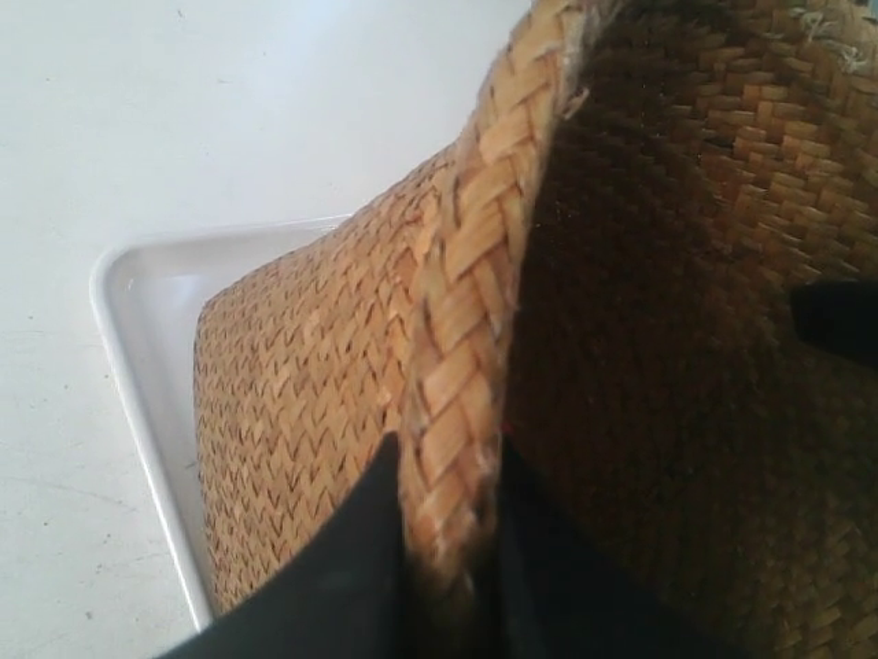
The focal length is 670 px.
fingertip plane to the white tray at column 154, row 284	22.5 cm
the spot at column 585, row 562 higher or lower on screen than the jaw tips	lower
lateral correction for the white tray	14.5 cm to the left
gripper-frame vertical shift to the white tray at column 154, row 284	4.3 cm down
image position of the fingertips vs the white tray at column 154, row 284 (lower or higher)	lower
